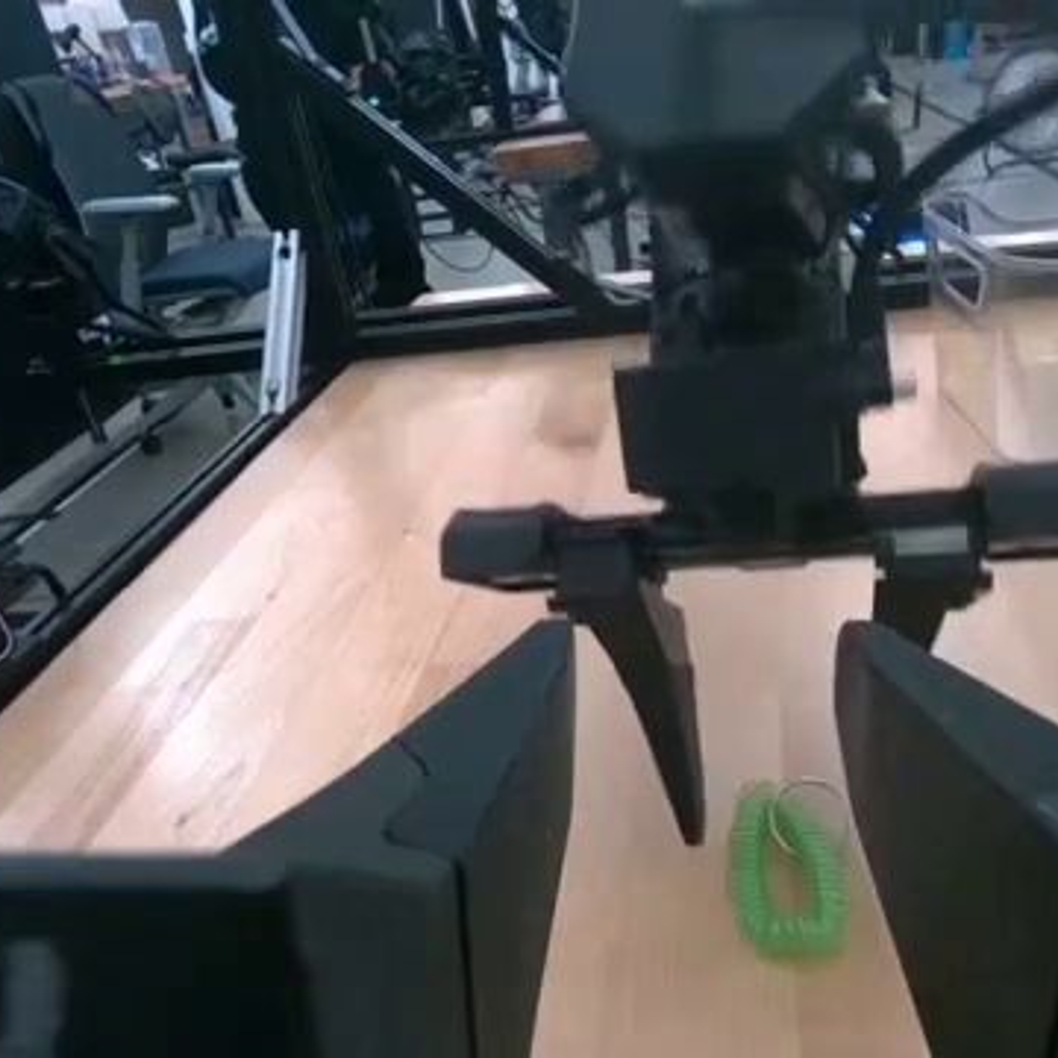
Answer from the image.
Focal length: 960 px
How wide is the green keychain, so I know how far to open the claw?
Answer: It measures about 0.033 m.
